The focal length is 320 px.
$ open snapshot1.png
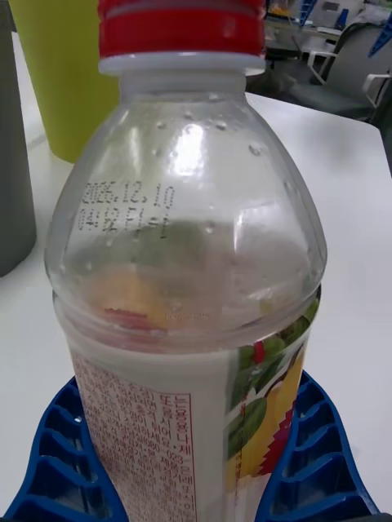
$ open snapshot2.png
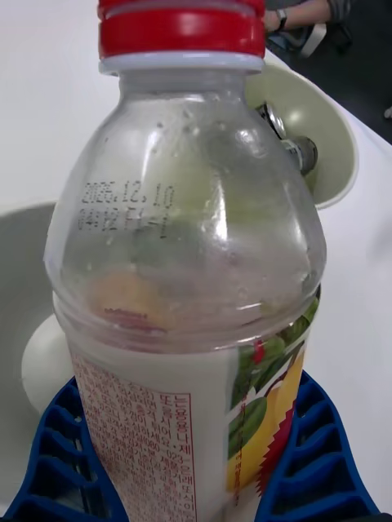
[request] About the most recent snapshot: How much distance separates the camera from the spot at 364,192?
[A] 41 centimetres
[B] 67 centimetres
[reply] B
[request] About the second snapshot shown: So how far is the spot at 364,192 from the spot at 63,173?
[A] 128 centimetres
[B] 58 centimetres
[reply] B
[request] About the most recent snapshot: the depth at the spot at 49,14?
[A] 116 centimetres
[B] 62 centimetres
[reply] B
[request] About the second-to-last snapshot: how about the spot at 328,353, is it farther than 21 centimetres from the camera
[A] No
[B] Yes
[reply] B
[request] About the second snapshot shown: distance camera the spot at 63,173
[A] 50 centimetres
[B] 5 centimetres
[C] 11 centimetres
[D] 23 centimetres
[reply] A
